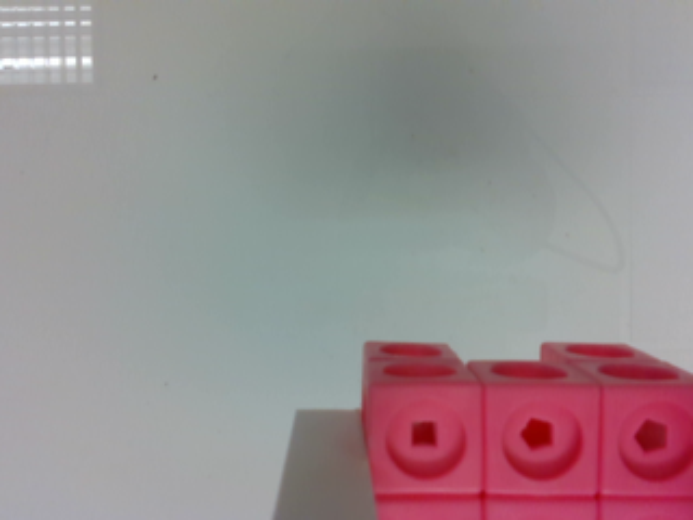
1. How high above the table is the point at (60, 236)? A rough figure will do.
0 centimeters
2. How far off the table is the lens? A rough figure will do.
23 centimeters
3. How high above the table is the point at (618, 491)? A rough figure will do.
13 centimeters
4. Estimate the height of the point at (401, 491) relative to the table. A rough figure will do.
13 centimeters
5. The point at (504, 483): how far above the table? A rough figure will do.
13 centimeters
